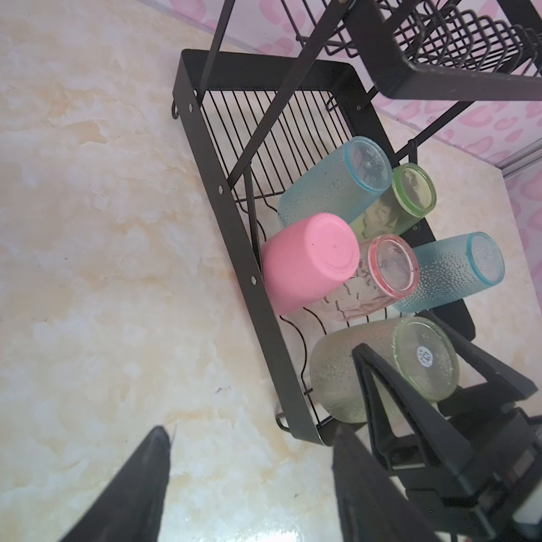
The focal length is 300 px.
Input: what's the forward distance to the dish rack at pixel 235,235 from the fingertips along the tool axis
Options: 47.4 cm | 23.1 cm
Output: 23.1 cm
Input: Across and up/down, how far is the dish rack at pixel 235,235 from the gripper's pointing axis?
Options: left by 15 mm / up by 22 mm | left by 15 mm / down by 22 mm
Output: left by 15 mm / down by 22 mm
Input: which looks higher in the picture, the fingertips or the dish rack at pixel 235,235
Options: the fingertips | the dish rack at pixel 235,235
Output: the dish rack at pixel 235,235
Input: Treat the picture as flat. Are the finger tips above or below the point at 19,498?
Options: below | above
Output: above
